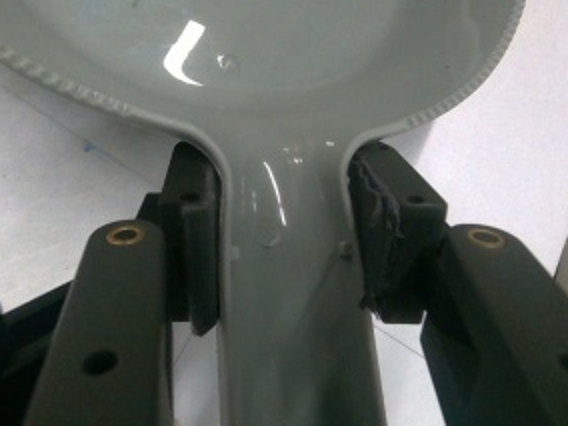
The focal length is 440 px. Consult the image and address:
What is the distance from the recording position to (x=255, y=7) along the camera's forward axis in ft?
0.40

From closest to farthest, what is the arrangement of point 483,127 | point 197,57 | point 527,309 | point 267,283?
1. point 527,309
2. point 267,283
3. point 197,57
4. point 483,127

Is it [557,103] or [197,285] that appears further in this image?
[557,103]

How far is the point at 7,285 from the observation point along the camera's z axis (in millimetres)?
101

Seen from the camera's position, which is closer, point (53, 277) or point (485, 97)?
point (53, 277)

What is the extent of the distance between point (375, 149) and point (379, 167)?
0.034 feet

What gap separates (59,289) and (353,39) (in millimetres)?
105

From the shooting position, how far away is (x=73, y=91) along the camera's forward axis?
80mm

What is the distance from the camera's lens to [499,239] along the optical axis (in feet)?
0.27

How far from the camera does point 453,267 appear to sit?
0.08m

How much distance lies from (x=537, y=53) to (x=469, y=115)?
1.81 inches

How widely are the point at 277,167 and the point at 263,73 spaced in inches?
1.49

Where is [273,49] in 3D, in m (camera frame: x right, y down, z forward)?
(-0.003, -0.046, 0.122)

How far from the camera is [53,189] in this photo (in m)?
0.11

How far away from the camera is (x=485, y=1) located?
125 mm

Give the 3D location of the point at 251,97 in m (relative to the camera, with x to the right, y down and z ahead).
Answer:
(-0.009, -0.031, 0.117)

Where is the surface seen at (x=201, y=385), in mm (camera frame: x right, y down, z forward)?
(-22, 46, 115)

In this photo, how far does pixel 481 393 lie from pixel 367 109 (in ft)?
0.23

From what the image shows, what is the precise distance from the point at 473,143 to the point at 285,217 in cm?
9.8

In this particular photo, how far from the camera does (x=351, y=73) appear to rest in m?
0.13

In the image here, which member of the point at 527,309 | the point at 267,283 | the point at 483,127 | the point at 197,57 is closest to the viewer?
the point at 527,309

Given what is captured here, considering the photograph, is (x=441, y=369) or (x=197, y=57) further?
(x=197, y=57)

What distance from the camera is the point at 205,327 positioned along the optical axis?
0.09m
